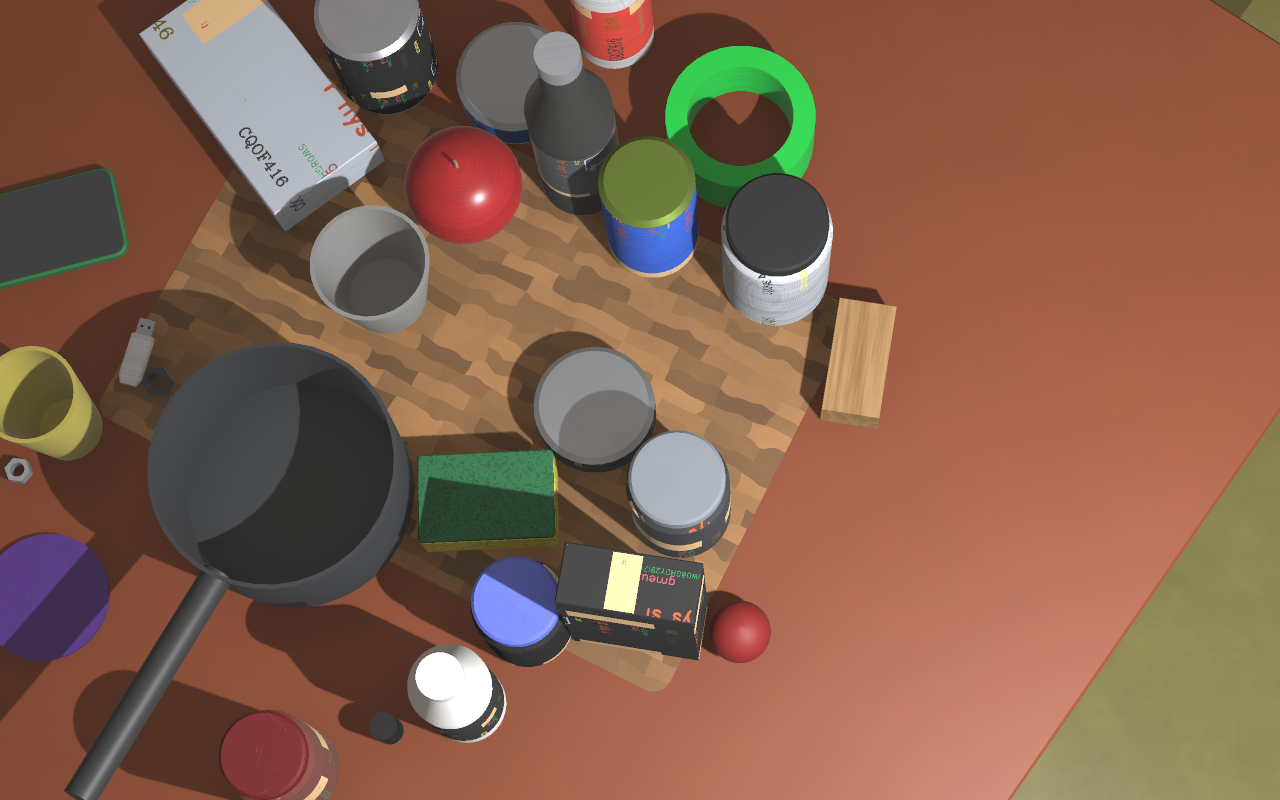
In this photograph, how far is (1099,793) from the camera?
2.251 meters

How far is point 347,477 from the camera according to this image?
5.356ft

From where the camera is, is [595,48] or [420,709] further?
[595,48]

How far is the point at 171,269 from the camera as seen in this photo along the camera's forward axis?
1.681m

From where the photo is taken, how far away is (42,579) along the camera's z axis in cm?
162.5

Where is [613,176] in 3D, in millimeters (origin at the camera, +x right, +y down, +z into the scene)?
(-18, -151, 1554)

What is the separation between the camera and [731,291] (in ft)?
5.315

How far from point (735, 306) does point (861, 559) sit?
0.202 meters

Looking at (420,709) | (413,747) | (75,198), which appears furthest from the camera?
(75,198)

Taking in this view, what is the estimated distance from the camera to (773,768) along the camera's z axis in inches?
61.93

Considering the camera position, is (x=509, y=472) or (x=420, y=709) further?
(x=509, y=472)

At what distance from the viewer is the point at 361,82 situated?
164.1 centimetres

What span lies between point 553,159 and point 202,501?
1.152 ft

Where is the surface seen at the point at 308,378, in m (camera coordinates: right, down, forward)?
(-0.236, -0.015, 1.637)

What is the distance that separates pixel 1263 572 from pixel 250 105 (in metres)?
1.169

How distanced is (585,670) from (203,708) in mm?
268

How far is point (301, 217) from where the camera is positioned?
1.680 metres

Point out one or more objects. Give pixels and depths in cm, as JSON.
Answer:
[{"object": "sponge", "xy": [487, 500], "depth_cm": 158.7}, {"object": "jar", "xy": [519, 611], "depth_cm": 150.7}]
